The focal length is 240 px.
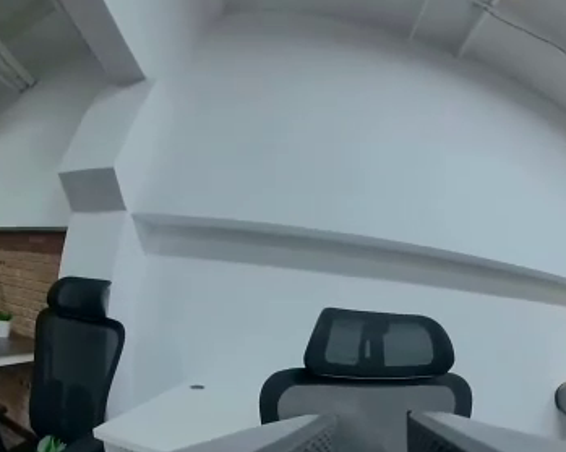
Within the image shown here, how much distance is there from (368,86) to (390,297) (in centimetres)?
112.2

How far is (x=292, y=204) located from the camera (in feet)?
3.43

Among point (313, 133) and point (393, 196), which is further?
point (313, 133)

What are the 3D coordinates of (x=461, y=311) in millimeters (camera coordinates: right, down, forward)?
(850, 386, 914)

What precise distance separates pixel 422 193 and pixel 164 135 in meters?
1.25

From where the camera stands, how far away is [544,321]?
2.635 ft

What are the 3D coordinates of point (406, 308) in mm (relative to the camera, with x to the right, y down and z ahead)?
(548, 363, 961)

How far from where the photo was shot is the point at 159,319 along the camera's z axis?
108.6cm

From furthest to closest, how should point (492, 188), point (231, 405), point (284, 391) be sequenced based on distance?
point (492, 188), point (231, 405), point (284, 391)

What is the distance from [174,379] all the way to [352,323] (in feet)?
3.07

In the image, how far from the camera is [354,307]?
997 mm

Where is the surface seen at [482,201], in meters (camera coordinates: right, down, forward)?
(0.946, -0.181, 0.964)

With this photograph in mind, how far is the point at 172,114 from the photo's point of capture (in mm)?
1296

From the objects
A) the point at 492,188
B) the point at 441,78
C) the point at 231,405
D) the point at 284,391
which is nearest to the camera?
the point at 284,391

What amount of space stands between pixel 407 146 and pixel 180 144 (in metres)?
1.06

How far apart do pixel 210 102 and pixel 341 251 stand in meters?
1.00

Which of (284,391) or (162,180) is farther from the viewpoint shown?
(162,180)

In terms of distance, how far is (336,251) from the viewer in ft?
3.58

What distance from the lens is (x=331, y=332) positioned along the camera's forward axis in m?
0.47

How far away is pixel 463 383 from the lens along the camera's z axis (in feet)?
1.29

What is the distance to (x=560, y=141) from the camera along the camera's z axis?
1.08 m

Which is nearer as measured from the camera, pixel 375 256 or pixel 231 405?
pixel 231 405

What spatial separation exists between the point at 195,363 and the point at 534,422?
75.32 inches
